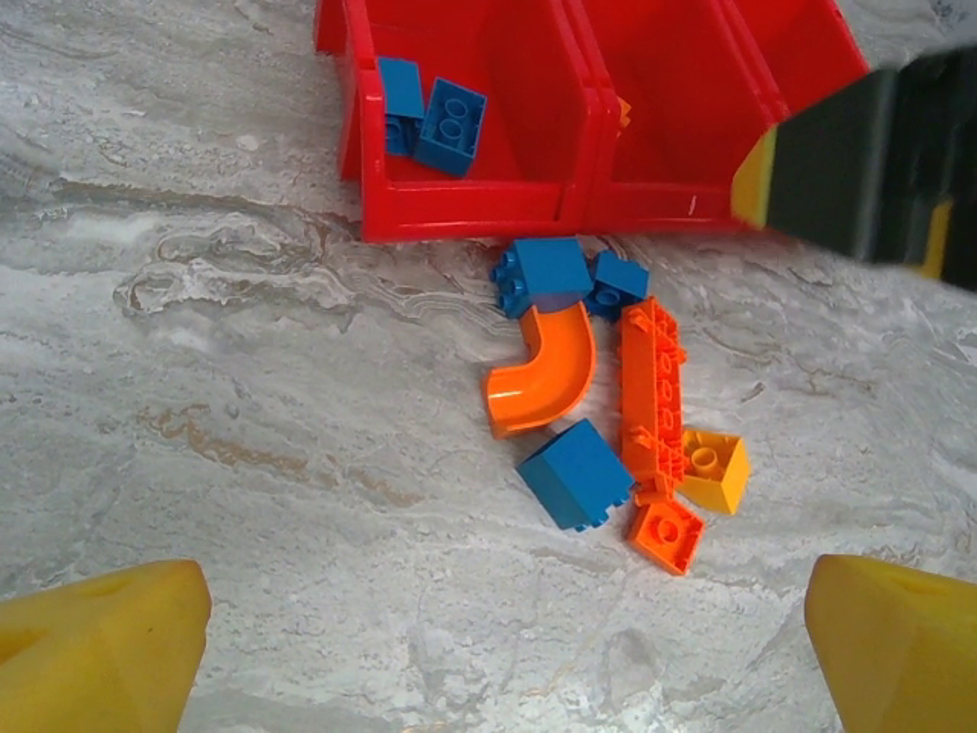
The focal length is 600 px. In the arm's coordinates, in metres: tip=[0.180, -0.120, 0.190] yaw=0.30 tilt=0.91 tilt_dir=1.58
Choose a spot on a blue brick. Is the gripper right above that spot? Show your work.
Blue brick: at (574, 474)
Where the gripper would land: (352, 615)
Gap right in the image: about 0.090 m
Gap up in the image: about 0.061 m
Image right, in the arm's axes = (cos(yaw), sin(yaw)) = (cos(0.30), sin(0.30)) = (0.955, 0.296)
Image up, in the arm's axes = (-sin(yaw), cos(yaw)) = (-0.296, 0.955)
Move = gap right * image right + gap up * image up = 0.090 * (0.955, 0.296) + 0.061 * (-0.296, 0.955) = (0.068, 0.085) m
Target = tip + move = (0.180, -0.120) + (0.068, 0.085) = (0.248, -0.035) m
Length of the move = sqrt(0.068^2 + 0.085^2) = 0.109 m
Lined up (within 0.02 m)? 0.109 >= 0.02, so no
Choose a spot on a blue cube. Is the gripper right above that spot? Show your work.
Blue cube: at (446, 148)
Where the gripper would land: (352, 615)
Gap right in the image: about 0.024 m
Gap up in the image: about 0.236 m
Image right, in the arm's axes = (cos(yaw), sin(yaw)) = (cos(0.30), sin(0.30)) = (0.955, 0.296)
Image up, in the arm's axes = (-sin(yaw), cos(yaw)) = (-0.296, 0.955)
Move = gap right * image right + gap up * image up = 0.024 * (0.955, 0.296) + 0.236 * (-0.296, 0.955) = (-0.047, 0.232) m
Target = tip + move = (0.180, -0.120) + (-0.047, 0.232) = (0.133, 0.112) m
Length of the move = sqrt((-0.047)^2 + 0.232^2) = 0.237 m
Lined up (within 0.02 m)? 0.237 >= 0.02, so no
